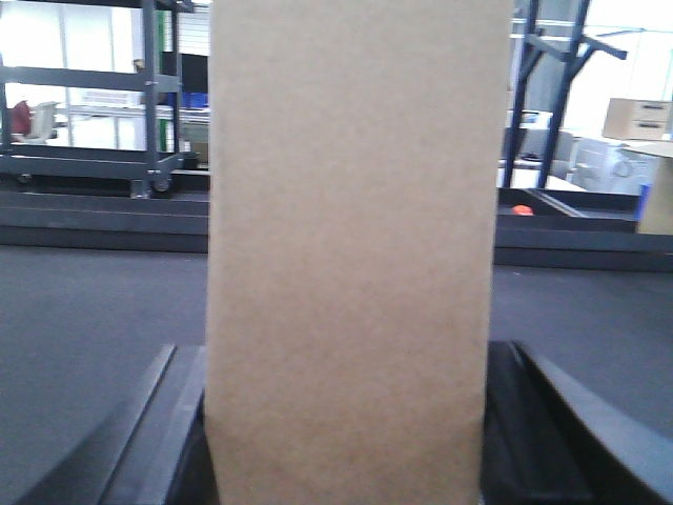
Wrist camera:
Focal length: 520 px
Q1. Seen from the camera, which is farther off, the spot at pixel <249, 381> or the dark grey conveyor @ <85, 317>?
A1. The dark grey conveyor @ <85, 317>.

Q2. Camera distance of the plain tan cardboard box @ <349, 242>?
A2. Around 92 millimetres.

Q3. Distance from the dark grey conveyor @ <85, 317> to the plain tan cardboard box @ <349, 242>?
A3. Around 798 millimetres.

